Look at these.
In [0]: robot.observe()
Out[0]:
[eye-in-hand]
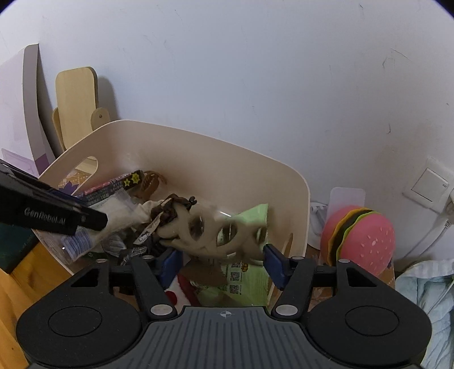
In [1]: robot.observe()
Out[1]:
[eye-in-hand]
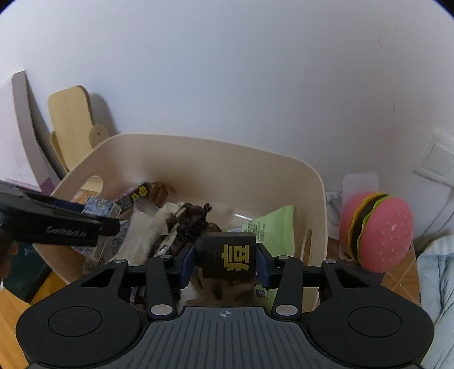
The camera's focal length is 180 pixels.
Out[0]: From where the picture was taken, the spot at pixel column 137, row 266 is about 7.7 cm away.
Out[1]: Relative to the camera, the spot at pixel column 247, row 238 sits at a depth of 11.5 cm.
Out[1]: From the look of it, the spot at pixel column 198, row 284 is 15.0 cm from the camera.
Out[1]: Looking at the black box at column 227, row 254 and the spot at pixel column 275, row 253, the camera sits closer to the black box at column 227, row 254.
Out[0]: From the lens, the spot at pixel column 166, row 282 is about 8.3 cm away.
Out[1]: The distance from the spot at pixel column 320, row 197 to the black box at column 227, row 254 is 10.4 cm.
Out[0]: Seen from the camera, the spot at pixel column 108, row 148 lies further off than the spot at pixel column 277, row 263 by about 10.6 cm.
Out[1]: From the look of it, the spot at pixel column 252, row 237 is 11.5 cm from the camera.
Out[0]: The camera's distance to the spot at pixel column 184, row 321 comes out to 4.6 cm.
